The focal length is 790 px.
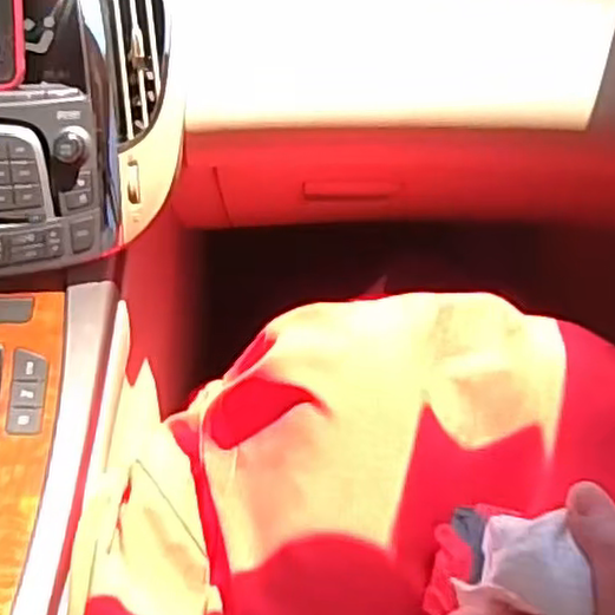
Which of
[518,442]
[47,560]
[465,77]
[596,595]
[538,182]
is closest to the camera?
[596,595]

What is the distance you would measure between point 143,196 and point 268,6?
0.660 feet

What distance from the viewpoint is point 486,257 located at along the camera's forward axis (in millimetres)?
1090

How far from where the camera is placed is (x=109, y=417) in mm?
701

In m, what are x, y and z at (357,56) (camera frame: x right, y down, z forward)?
(0.044, -0.223, 0.681)

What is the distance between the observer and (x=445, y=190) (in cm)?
76.2

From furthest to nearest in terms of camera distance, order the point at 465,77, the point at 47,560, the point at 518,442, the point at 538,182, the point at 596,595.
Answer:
the point at 538,182 > the point at 465,77 > the point at 47,560 > the point at 518,442 > the point at 596,595

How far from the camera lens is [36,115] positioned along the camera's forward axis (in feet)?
2.019

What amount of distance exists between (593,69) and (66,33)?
0.456 meters

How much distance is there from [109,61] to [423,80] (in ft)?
0.902

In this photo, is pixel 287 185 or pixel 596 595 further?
pixel 287 185

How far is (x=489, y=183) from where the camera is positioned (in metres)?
0.757

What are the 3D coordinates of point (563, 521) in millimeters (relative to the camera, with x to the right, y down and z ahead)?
(105, 86, 361)

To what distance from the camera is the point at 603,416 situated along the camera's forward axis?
53.9 cm

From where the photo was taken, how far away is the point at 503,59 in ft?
2.203

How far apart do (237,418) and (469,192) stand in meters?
0.332

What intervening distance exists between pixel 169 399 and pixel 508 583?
1.707 ft

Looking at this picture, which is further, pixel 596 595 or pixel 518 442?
pixel 518 442

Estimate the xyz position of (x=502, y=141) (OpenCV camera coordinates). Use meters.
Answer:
(0.177, -0.154, 0.727)

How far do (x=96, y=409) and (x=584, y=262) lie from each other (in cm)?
66.7

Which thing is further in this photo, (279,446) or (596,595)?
(279,446)

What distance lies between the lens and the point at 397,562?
0.498m

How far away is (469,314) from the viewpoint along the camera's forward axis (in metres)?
0.569
